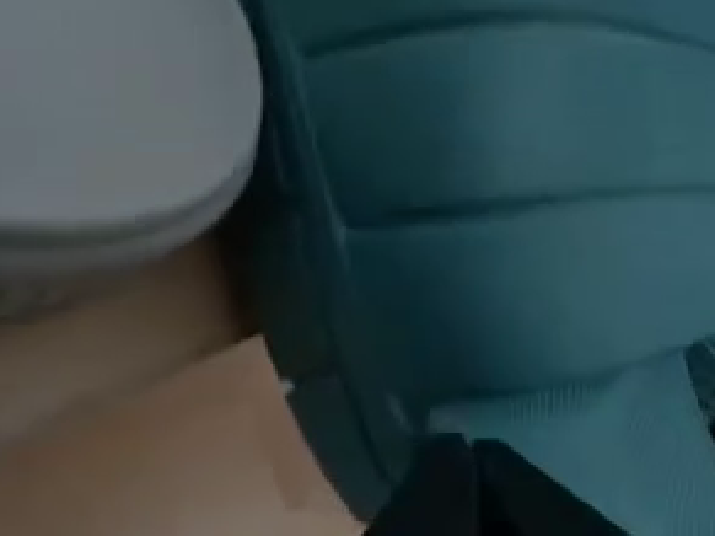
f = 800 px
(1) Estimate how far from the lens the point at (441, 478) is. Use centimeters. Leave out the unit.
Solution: 8.8
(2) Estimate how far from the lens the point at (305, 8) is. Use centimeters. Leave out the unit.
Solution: 11.8
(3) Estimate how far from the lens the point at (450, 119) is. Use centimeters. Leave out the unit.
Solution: 11.5
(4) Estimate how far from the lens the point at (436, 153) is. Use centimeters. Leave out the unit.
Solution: 11.5
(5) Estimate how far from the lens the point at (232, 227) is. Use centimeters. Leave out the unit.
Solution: 13.5
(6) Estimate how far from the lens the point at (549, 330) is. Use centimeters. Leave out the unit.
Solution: 11.6
